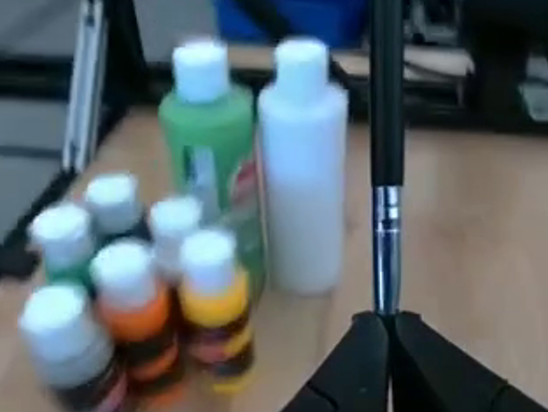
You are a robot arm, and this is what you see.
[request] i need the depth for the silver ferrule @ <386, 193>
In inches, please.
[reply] 4.4 in
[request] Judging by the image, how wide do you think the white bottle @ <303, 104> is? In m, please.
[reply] 0.045 m
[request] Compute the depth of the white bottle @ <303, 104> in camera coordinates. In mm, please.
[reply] 300 mm
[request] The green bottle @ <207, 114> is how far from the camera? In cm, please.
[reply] 29.3 cm
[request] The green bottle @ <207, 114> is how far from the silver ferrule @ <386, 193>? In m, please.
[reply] 0.204 m
